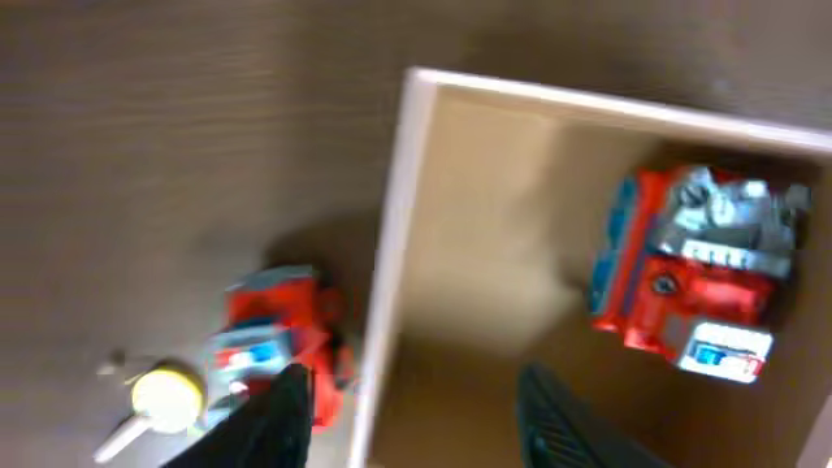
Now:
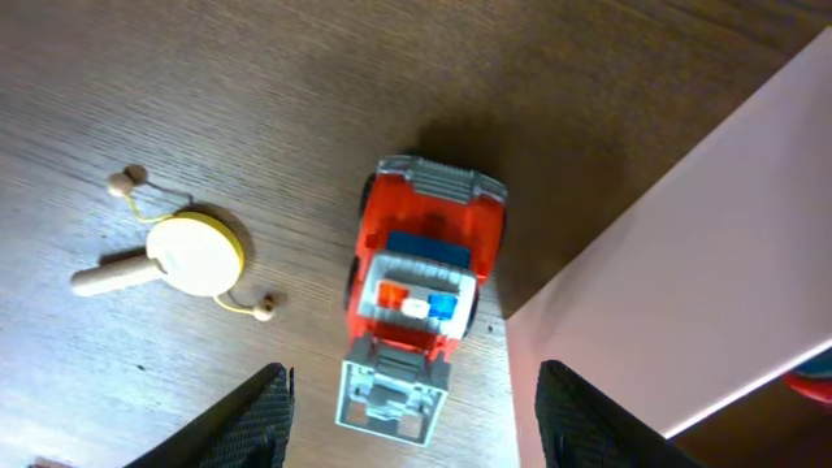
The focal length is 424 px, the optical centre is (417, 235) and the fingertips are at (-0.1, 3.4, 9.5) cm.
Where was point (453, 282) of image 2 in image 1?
[263, 335]
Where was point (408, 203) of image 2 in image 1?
[241, 301]
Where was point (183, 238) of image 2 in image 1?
[154, 388]
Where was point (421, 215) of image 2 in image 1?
[248, 304]
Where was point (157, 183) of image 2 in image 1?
[132, 356]
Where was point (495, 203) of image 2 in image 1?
[300, 279]
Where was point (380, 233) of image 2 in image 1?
[227, 326]
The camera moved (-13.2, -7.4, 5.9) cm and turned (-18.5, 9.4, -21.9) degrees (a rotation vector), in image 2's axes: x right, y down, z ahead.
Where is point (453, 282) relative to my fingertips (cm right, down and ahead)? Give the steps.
Match in image 1: (263, 335)
Lens distortion: small
Corrected for the turn = (263, 335) rotated by (18.5, -9.4, 21.9) degrees = (178, 118)
Disparity in x = 178 - 453 = -275 px
Pixels from centre = 178 - 417 = -239 px
Depth = (focal length × move right - pixels from centre × move ahead) / disparity = (424 × (-13.2) - (-239) × 5.9) / (-275) = (-5596.8 - (-1410.1)) / (-275) = -4186.7 / (-275) = 15.2 cm
Right of the camera = (x - centre x) × depth / focal length = (453 - 417) × 15.2 / 424 = 1.3 cm
Down from the camera = (y - centre y) × depth / focal length = (282 - 235) × 15.2 / 424 = 1.7 cm
From the fingertips = (right, down, depth) - fingertips = (1.3, 1.7, 15.2) - (-0.1, 3.4, 9.5) = (1.4, -1.7, 5.7) cm
Between the fingers? no
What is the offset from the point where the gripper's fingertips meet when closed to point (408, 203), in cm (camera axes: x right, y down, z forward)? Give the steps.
Match in image 1: (241, 301)
Lens distortion: small
Corrected for the turn = (241, 301) rotated by (18.5, -9.4, 21.9) degrees = (161, 71)
Disparity in x = 161 - 408 = -247 px
Pixels from centre = 161 - 417 = -256 px
Depth = (focal length × move right - pixels from centre × move ahead) / disparity = (424 × (-13.2) - (-256) × 5.9) / (-247) = (-5596.8 - (-1510.4)) / (-247) = -4086.4 / (-247) = 16.5 cm
Right of the camera = (x - centre x) × depth / focal length = (408 - 417) × 16.5 / 424 = -0.4 cm
Down from the camera = (y - centre y) × depth / focal length = (203 - 235) × 16.5 / 424 = -1.2 cm
From the fingertips = (right, down, depth) - fingertips = (-0.4, -1.2, 16.5) - (-0.1, 3.4, 9.5) = (-0.3, -4.6, 7.0) cm
Between the fingers? no
